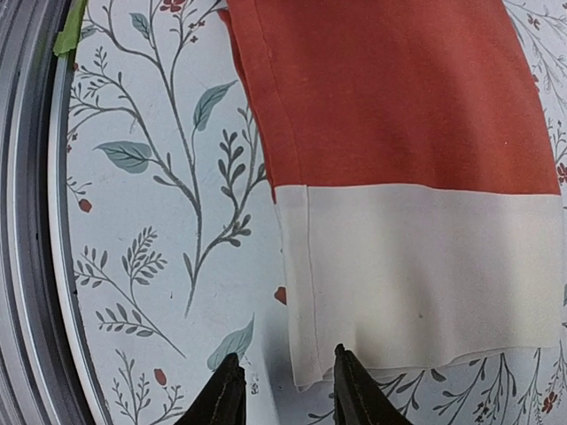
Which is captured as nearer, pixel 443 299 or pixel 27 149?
pixel 443 299

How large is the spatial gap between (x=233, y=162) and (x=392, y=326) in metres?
0.095

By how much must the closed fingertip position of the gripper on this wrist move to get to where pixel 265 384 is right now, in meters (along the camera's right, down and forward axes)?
(-0.010, 0.021, 0.020)

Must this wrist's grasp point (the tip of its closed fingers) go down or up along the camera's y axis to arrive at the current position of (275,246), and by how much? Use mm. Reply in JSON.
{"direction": "up", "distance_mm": 38}

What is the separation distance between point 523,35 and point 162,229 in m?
0.241

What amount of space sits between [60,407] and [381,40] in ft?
0.860

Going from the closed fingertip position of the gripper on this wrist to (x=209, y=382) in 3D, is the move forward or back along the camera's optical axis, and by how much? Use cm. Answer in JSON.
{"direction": "back", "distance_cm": 2.1}

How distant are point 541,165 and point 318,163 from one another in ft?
0.384

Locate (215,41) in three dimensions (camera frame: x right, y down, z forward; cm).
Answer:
(-3.5, -8.5, 13.2)

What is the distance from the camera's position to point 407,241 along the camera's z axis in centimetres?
11.6

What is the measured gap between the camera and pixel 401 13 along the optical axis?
0.403 feet

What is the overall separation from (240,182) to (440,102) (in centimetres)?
9.6

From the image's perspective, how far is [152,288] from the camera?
11.9 centimetres

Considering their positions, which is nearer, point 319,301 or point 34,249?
point 319,301

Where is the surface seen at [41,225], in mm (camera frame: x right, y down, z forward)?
(-150, 9, 144)

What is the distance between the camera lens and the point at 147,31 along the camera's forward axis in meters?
0.135

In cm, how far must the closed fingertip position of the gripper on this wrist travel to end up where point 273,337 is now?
2.3

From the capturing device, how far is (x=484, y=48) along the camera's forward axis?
0.397 feet

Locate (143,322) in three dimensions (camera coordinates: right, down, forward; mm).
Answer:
(-62, 50, 117)

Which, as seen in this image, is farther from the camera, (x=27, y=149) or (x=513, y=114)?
(x=27, y=149)

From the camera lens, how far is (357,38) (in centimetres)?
12.2

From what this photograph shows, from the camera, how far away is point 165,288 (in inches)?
4.68

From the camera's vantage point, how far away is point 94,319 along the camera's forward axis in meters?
0.118

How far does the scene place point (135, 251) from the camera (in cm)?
12.1

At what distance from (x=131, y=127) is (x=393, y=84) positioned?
0.400ft
